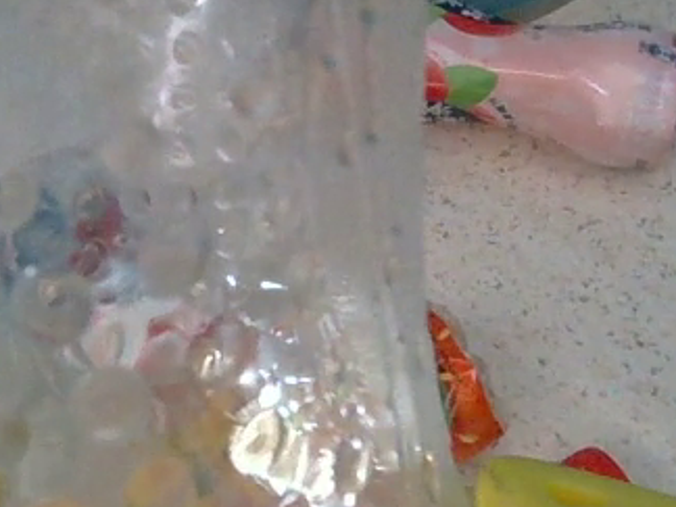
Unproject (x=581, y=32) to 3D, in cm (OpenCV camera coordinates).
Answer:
(10.9, -10.1, 38.1)

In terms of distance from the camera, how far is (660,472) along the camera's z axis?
1.131 ft

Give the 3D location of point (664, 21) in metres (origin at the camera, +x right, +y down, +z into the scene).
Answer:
(0.169, -0.122, 0.443)

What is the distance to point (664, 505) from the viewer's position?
0.265 feet

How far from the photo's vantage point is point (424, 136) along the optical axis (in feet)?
1.429

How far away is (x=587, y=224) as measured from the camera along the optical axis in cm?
39.9

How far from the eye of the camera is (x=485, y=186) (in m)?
0.419

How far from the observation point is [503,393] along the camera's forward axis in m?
0.370

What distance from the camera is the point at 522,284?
0.391 m

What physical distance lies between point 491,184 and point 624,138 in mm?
69

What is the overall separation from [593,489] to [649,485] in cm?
28.4

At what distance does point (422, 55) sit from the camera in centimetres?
39.5

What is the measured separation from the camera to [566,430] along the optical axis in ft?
1.175

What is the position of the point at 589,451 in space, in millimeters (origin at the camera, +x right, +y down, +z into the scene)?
(92, 73, 326)

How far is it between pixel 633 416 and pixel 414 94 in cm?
17.5
